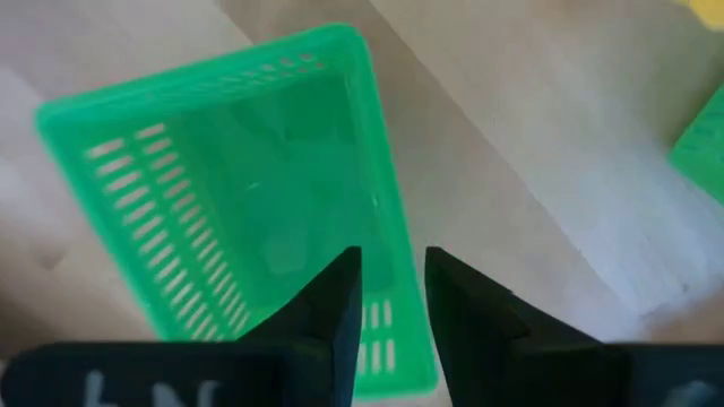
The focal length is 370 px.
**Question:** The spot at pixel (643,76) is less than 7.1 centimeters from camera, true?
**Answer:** no

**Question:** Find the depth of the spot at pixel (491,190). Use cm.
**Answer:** 17.0

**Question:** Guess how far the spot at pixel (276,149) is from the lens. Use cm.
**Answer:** 16.5

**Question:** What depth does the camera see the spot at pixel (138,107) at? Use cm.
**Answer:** 11.5

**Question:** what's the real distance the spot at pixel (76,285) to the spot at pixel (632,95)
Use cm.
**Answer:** 29.7

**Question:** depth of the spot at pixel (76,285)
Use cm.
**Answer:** 20.6

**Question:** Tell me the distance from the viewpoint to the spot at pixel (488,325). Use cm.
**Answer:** 6.7

